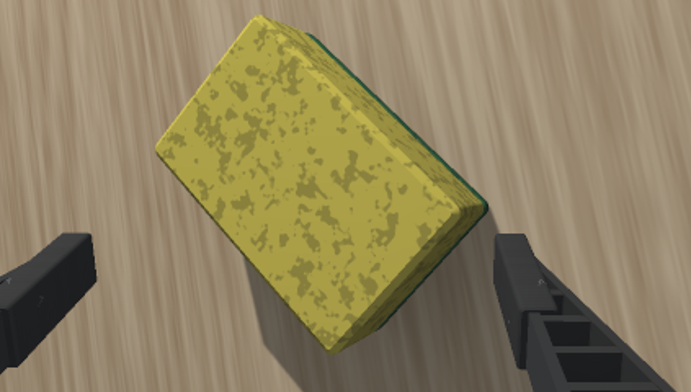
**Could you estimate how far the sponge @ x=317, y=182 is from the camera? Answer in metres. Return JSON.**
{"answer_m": 0.20}

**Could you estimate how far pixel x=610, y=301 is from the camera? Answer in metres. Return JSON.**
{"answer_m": 0.20}

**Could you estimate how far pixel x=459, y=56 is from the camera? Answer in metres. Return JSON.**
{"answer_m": 0.22}

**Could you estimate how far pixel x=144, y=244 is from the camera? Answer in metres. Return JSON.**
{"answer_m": 0.28}

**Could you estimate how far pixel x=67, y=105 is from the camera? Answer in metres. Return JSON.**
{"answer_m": 0.29}

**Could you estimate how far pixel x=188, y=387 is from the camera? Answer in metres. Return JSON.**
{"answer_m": 0.27}

